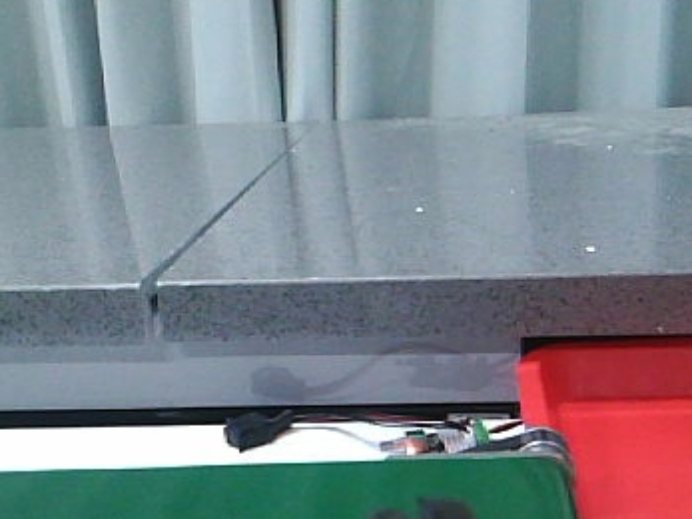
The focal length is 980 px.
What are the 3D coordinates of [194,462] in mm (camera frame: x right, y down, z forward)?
(-89, 119, 579)

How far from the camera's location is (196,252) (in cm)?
65.3

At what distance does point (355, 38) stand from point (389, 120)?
10.1 centimetres

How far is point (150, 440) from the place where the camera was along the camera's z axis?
609 mm

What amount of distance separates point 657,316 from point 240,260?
0.846 ft

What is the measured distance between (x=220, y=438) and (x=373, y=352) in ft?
0.353

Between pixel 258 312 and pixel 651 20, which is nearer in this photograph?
pixel 258 312

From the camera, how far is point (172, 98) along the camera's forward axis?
123.5 cm

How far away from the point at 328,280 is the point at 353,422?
0.096m

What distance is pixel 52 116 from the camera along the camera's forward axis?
4.126ft

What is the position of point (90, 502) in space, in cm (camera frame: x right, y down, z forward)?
(-10.3, 9.8, 40.2)

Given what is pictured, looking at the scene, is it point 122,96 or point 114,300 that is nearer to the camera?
point 114,300

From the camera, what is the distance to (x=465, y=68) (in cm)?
117.8

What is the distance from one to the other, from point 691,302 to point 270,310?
0.804 ft

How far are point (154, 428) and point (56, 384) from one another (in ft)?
0.231

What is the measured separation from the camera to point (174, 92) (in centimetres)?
123.4

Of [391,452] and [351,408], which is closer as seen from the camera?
[391,452]

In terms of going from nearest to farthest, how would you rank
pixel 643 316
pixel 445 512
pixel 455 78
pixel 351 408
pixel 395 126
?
pixel 445 512 < pixel 643 316 < pixel 351 408 < pixel 395 126 < pixel 455 78

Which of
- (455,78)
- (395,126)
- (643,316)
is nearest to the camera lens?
(643,316)

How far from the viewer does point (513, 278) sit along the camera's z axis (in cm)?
56.2

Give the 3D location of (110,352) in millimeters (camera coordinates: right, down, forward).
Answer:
(-147, 59, 625)

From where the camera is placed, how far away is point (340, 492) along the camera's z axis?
1.290ft

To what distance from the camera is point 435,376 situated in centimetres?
60.8
